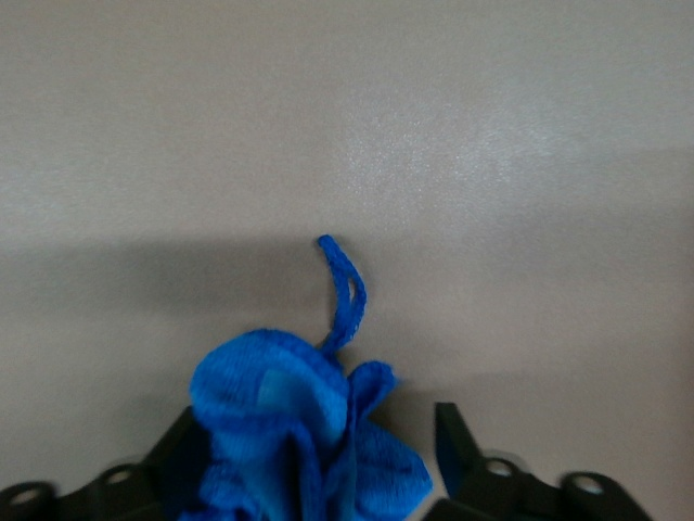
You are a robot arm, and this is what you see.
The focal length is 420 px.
Operator: The point at (264, 322): less than 5 inches from camera? Answer in JSON.
Robot: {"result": false}
Operator: What's the z-distance of the point at (474, 102) from the camera? [inches] Answer in JSON.
Robot: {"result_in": 6.0}
Operator: Is the point at (306, 213) less than 5 inches away from where the picture was taken? Answer in JSON.
Robot: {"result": false}
Operator: In this picture, how far from the camera is the point at (18, 338)? [inches] Answer in JSON.
Robot: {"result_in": 6.1}
Operator: Looking at this photo, what's the depth of the point at (452, 234)? [inches] Answer in JSON.
Robot: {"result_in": 6.2}
Operator: Checking: how far is the point at (264, 322) from the point at (306, 213)? [inches] Answer in JSON.
Robot: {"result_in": 1.7}
Operator: Estimate the distance from the camera to the point at (534, 422). [inches] Answer in JSON.
Robot: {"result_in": 6.5}
